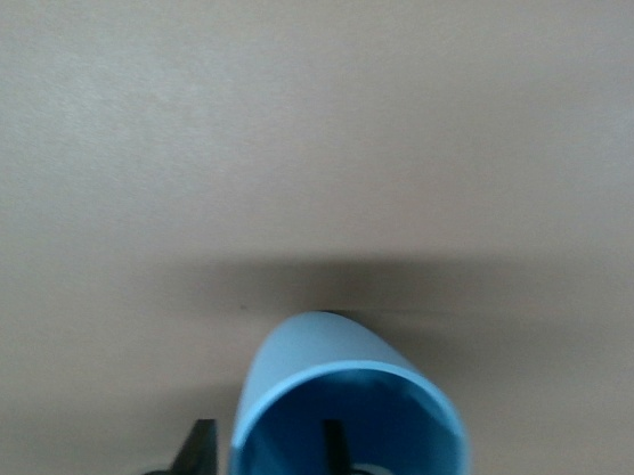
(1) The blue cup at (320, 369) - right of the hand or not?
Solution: yes
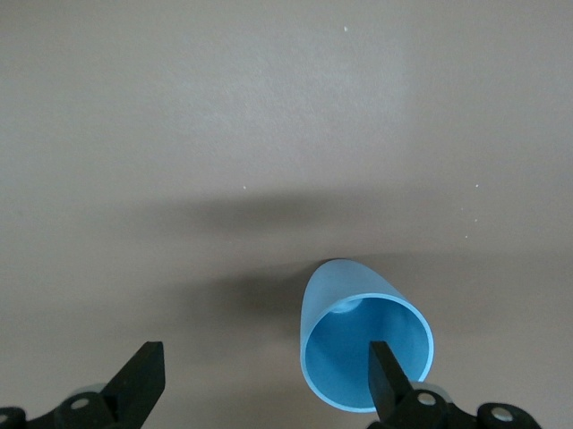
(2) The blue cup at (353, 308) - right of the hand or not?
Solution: yes
